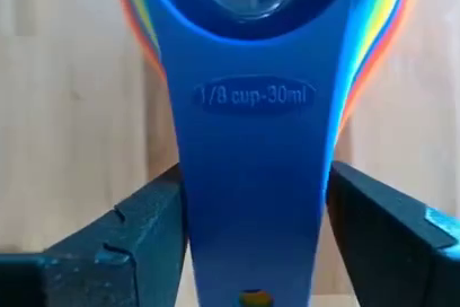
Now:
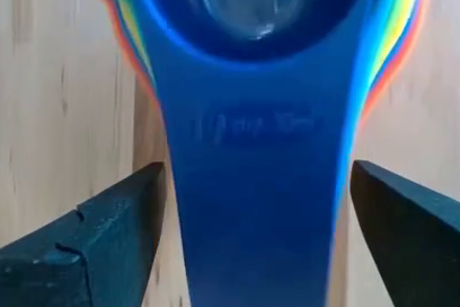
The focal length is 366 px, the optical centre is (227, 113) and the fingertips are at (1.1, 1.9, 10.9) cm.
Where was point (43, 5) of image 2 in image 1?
[46, 1]
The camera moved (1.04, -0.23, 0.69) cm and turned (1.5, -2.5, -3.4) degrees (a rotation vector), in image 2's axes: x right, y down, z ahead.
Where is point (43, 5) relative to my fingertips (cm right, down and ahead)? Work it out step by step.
Match in image 1: (46, 1)
Lens distortion: small
Corrected for the turn = (46, 1) rotated by (-1.5, 2.5, 3.4) degrees = (73, 4)
Shift in x = 73 - 43 = 30 px
Pixels from centre = 73 - 227 = -154 px
Depth = (focal length · move right - pixels from centre · move ahead) / shift = (366 · 1.04 - (-154) · 0.69) / 30 = (380.64 - (-106.26)) / 30 = 486.9 / 30 = 16.2 cm
Right of the camera = (x - centre x) · depth / focal length = (43 - 227) · 16.2 / 366 = -8.1 cm
Down from the camera = (y - centre y) · depth / focal length = (5 - 113) · 16.2 / 366 = -4.8 cm
Offset = (right, down, depth) - fingertips = (-8.1, -4.8, 16.2) - (1.1, 1.9, 10.9) = (-9.2, -6.7, 5.3) cm
Between the fingers? no
